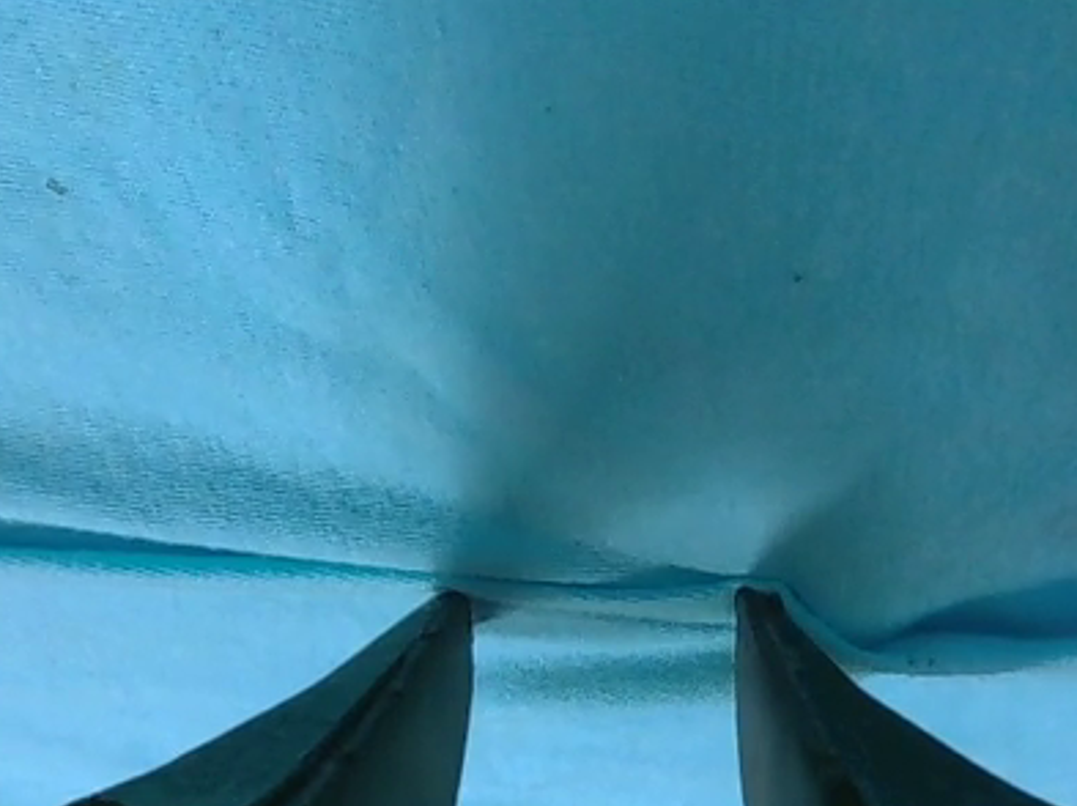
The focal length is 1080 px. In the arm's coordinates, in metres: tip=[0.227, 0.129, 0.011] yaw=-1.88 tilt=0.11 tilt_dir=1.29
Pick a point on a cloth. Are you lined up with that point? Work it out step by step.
Cloth: at (955, 242)
Where the gripper would land: (600, 619)
Offset right in the picture ≈ 0.035 m
Offset up in the picture ≈ 0.066 m
Picture right, in the arm's axes = (cos(yaw), sin(yaw)) = (cos(-1.88), sin(-1.88)) = (-0.304, -0.953)
Picture up, in the arm's axes = (-sin(yaw), cos(yaw)) = (0.953, -0.304)
Move = offset right * picture right + offset up * picture up = 0.035 * (-0.304, -0.953) + 0.066 * (0.953, -0.304) = (0.052, -0.053) m
Goal = tip + move = (0.227, 0.129) + (0.052, -0.053) = (0.279, 0.076) m
Distance to move = sqrt(0.052^2 + (-0.053)^2) = 0.074 m
Lined up (within 0.02 m)? 0.074 >= 0.02, so no
